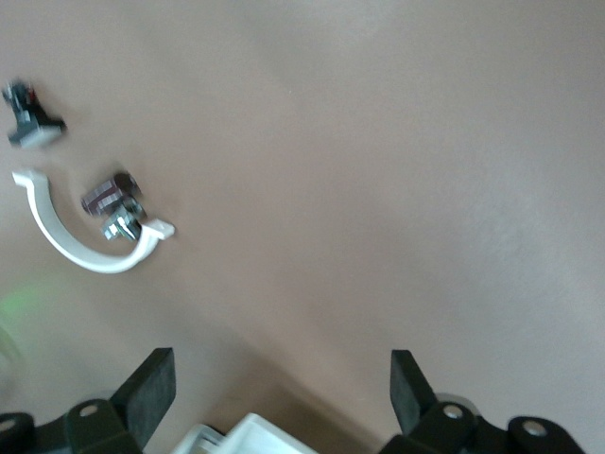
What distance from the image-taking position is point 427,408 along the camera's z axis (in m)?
0.113

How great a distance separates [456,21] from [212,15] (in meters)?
0.214

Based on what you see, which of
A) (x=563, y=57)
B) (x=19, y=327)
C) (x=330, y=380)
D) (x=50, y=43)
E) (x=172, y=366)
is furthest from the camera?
(x=19, y=327)

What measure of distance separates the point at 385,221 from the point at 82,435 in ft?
1.052

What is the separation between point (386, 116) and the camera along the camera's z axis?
1.106 feet

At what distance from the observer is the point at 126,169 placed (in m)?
0.415

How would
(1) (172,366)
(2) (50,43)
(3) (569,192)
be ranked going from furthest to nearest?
(2) (50,43) > (3) (569,192) > (1) (172,366)

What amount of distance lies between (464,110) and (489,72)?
3.4cm

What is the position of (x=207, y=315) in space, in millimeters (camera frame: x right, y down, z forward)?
(-127, 109, 475)

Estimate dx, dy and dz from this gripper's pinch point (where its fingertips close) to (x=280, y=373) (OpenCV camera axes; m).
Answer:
(-0.023, 0.128, 0.325)

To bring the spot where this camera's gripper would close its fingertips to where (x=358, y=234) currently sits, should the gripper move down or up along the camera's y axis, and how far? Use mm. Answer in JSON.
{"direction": "up", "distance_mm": 59}

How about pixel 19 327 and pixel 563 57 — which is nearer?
pixel 563 57

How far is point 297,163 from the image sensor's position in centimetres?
37.2

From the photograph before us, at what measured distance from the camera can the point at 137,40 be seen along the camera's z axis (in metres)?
0.356

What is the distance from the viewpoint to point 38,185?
1.423ft

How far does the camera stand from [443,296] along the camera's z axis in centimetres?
39.6

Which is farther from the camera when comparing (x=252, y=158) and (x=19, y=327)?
(x=19, y=327)

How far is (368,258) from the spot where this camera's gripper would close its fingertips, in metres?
0.248

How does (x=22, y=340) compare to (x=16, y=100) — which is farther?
(x=22, y=340)

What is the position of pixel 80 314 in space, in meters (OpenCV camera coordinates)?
(-0.323, 0.120, 0.523)

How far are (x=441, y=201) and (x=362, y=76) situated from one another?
141mm

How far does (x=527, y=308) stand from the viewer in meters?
0.382

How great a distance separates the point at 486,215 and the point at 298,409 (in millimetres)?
358

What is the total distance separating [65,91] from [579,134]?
50.5cm

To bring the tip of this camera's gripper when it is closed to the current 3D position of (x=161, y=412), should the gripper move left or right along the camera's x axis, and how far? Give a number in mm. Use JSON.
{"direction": "left", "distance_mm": 45}

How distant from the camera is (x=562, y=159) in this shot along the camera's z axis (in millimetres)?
321

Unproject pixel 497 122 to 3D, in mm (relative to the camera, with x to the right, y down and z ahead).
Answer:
(169, -96, 320)
